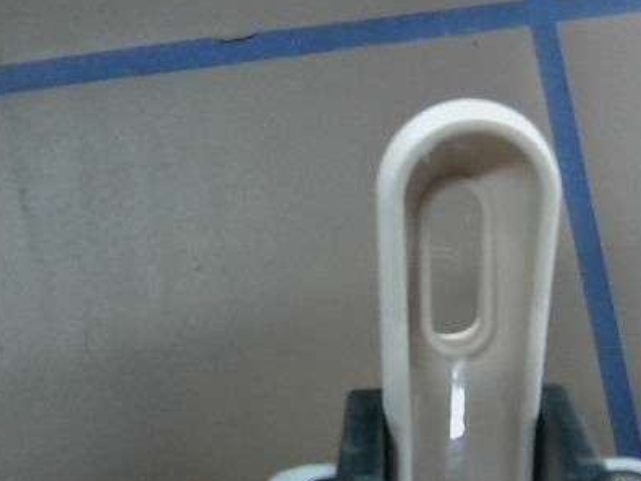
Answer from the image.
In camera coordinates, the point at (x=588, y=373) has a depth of 26.1 centimeters.
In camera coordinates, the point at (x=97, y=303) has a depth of 26.1 centimeters.
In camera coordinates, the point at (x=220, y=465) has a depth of 25.7 centimeters.
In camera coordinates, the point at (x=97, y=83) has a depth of 26.7 centimeters.
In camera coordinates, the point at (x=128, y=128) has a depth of 26.6 centimeters.
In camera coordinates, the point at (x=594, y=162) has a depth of 26.7 centimeters.
